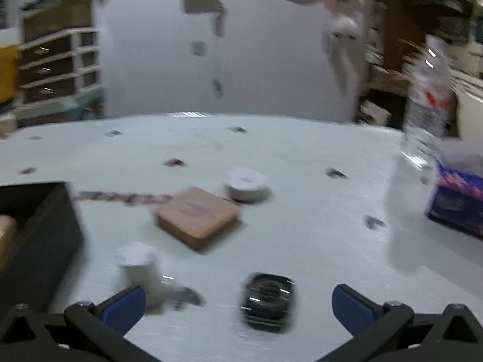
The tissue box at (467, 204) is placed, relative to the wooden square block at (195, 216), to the right in this shot.
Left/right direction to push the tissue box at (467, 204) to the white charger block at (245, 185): left.
